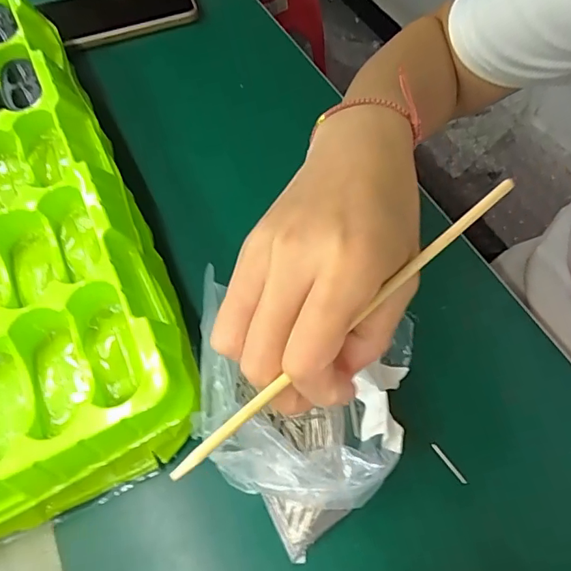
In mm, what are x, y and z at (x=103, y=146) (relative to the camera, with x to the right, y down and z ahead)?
(-130, -99, 339)

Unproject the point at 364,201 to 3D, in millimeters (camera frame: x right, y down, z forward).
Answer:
(31, -33, 187)

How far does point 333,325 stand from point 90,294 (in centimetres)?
15.2

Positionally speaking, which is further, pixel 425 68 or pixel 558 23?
pixel 425 68

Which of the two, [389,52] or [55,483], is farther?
[389,52]

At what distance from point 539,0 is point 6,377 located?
362mm

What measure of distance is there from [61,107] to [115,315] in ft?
0.512

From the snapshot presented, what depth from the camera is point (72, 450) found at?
0.216m

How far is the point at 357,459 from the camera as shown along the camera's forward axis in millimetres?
230

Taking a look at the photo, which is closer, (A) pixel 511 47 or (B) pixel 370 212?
(B) pixel 370 212

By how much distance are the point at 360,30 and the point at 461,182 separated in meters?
0.785

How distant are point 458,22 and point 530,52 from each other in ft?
0.169

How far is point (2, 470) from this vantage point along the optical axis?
210mm

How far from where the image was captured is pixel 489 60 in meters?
0.311

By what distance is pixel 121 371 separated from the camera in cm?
25.3

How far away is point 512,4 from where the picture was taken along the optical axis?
0.913ft

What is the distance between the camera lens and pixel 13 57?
0.362 meters

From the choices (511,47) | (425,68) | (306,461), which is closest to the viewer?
(306,461)

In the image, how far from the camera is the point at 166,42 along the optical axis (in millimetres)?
467

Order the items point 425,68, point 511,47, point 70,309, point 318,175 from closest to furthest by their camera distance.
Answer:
1. point 318,175
2. point 70,309
3. point 511,47
4. point 425,68

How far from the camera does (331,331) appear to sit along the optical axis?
0.556 feet

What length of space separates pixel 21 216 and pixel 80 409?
13.7cm

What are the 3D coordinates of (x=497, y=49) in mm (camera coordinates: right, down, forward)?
(134, -149, 299)
